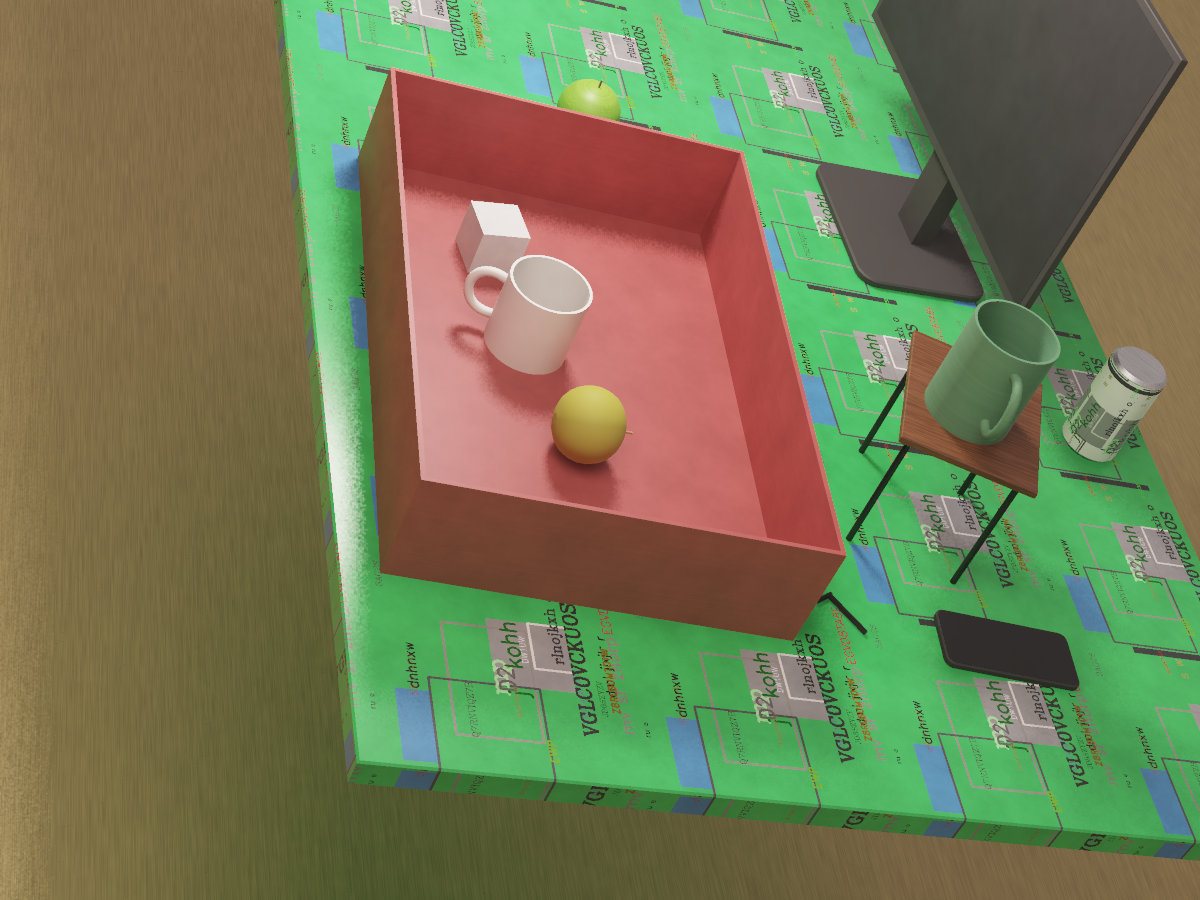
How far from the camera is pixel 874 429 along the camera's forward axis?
2.299m

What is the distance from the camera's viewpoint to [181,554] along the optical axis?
2.850m

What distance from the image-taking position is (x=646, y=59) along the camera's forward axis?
2729 millimetres

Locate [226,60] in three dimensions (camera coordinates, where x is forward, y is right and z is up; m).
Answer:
(3.651, -0.612, 0.638)

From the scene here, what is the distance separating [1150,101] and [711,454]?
556 millimetres

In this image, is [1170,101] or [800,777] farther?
[1170,101]

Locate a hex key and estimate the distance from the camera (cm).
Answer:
(843, 611), 213.0 cm

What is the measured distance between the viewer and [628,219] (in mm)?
2467

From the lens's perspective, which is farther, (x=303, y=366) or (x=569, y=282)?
(x=303, y=366)

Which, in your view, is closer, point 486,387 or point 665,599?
point 665,599

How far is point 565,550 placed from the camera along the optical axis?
195.8 centimetres

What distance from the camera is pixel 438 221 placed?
234.0 centimetres

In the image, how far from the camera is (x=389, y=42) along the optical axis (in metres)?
2.553

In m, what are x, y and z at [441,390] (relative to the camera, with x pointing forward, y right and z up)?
(2.150, -0.153, 0.057)

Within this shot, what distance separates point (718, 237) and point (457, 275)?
32.0 centimetres

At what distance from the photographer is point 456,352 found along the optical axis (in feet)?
7.212

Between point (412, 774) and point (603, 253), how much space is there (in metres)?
0.772

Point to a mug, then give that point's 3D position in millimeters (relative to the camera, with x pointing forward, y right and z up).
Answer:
(533, 312), at (2165, -65, 134)

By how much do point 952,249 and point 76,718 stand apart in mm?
1171
